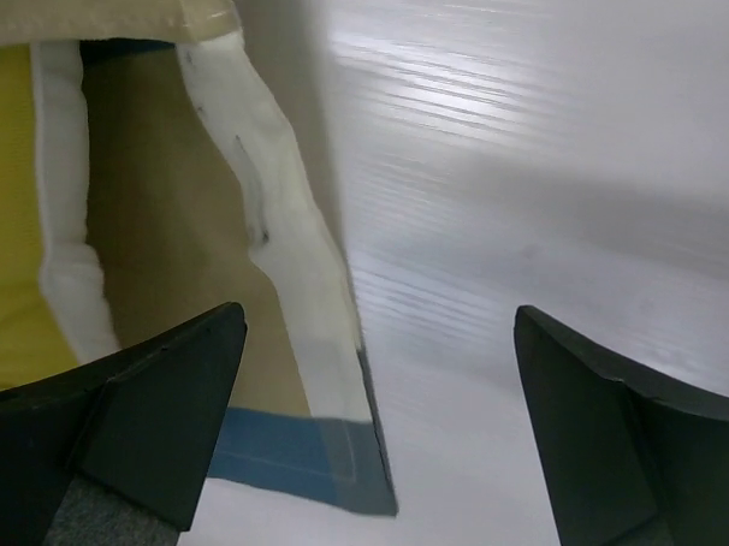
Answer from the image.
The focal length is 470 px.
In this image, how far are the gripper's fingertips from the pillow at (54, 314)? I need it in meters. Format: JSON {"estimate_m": 0.124}
